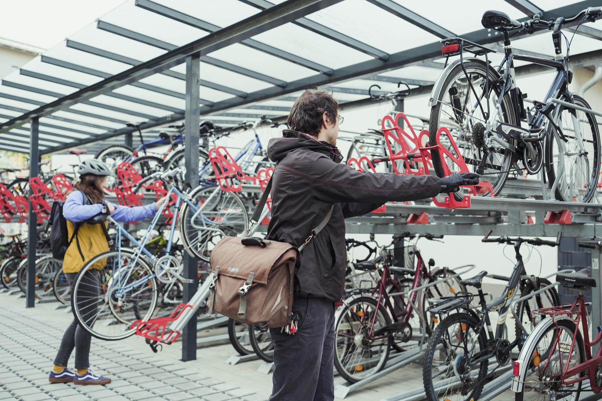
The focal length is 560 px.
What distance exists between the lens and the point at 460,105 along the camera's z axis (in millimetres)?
3531

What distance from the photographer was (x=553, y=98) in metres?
3.97

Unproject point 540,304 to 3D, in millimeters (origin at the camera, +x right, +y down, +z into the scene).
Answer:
(2096, 916, 4867)

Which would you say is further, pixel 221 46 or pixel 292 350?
pixel 221 46

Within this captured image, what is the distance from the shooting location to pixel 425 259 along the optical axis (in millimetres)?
12680

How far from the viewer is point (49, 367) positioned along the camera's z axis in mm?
5574

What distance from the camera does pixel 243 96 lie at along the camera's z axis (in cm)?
764

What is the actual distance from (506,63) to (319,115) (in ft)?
6.53

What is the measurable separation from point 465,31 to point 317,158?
366 cm

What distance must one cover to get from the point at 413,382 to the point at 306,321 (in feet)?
11.3

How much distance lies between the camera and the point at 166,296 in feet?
24.4

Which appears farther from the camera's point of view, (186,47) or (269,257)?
(186,47)

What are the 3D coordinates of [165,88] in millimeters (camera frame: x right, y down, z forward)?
(-1868, -1548, 7656)

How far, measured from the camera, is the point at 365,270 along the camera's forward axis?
5578mm

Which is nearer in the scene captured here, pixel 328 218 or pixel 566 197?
pixel 328 218

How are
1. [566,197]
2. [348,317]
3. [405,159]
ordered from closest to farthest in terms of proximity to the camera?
[405,159] → [566,197] → [348,317]

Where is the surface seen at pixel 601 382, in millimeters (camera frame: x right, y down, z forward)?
(2296, 1392, 4242)

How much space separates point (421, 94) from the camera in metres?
7.07

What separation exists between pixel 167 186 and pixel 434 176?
14.9 feet

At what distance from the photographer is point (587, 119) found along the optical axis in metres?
4.77

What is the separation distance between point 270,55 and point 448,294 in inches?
131

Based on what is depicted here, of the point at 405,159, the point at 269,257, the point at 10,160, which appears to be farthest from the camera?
the point at 10,160

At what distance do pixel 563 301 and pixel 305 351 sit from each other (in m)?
8.07
